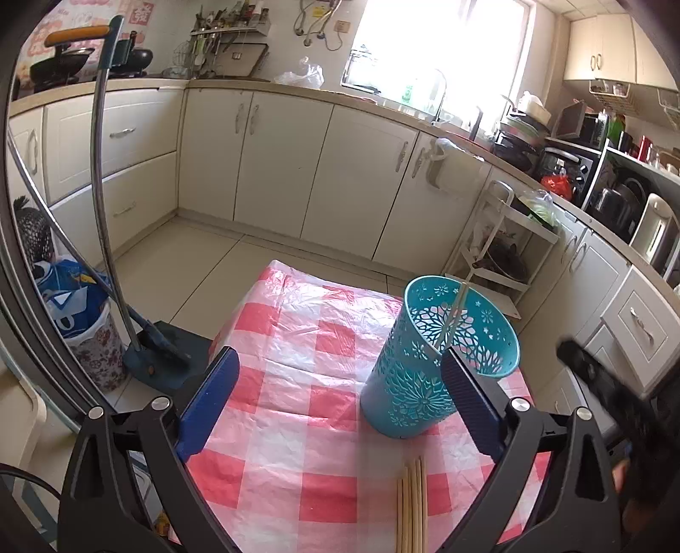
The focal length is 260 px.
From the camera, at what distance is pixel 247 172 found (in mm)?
1129

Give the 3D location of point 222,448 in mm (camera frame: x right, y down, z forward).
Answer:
(-114, 169, 199)

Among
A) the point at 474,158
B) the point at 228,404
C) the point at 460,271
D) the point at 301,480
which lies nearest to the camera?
the point at 301,480

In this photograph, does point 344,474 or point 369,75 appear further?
point 369,75

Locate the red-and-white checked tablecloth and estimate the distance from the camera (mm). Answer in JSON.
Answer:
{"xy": [297, 340], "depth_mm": 345}

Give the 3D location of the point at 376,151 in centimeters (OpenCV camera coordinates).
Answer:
(16.6, -53.4, 102.1)

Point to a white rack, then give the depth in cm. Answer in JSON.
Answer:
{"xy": [505, 251], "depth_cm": 105.8}

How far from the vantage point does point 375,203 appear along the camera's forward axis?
1.154 m

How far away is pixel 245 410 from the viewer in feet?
0.798

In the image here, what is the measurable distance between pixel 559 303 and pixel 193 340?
1411 millimetres

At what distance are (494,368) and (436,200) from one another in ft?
3.371

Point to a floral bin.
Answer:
(93, 340)

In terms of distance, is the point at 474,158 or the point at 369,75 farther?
the point at 369,75

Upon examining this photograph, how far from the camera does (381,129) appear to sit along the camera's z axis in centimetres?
96.4

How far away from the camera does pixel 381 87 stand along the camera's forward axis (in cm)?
130.9

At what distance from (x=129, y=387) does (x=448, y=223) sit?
1414mm

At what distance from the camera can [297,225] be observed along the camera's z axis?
126.6 centimetres

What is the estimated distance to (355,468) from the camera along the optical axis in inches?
8.78

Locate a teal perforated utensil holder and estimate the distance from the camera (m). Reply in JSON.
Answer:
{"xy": [407, 383], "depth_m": 0.210}

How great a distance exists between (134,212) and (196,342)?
28.02 inches

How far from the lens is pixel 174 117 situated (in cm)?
91.5
